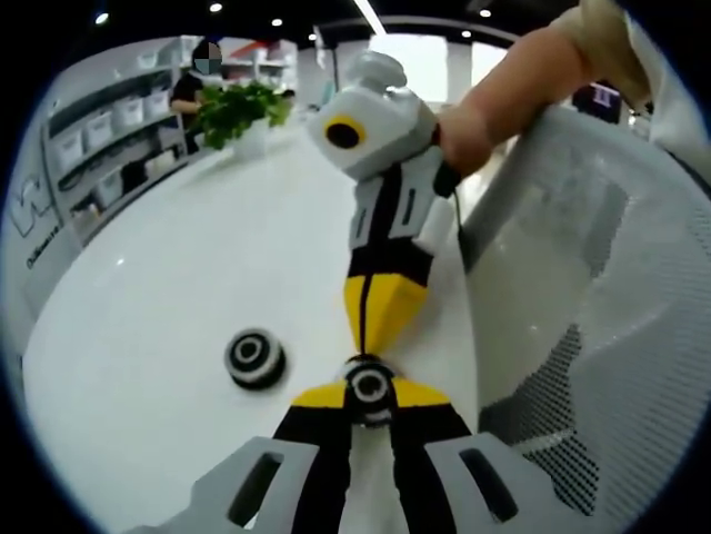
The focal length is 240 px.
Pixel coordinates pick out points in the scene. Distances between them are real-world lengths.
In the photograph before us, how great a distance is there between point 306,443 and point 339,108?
16.3cm

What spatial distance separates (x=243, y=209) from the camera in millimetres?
351

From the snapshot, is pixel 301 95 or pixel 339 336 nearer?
pixel 339 336

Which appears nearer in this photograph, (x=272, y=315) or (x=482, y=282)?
(x=272, y=315)

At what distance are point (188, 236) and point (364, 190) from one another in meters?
0.316

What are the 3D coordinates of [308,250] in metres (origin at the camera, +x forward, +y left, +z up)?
(0.251, 0.061, 0.024)

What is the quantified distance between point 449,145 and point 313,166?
16.37 inches

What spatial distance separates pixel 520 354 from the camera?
156 mm

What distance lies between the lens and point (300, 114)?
5.729 feet

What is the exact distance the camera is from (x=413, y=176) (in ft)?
0.451

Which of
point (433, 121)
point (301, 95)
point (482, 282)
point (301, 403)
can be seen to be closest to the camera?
point (301, 403)

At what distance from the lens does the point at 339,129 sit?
129 millimetres

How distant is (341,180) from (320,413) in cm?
40.0

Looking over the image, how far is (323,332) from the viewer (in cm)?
17.4

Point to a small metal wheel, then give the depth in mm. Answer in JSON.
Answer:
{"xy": [367, 384], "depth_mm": 125}

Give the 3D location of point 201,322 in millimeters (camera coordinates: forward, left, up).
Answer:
(181, 154, -46)

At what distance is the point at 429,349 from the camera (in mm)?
159

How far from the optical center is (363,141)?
13.4 centimetres
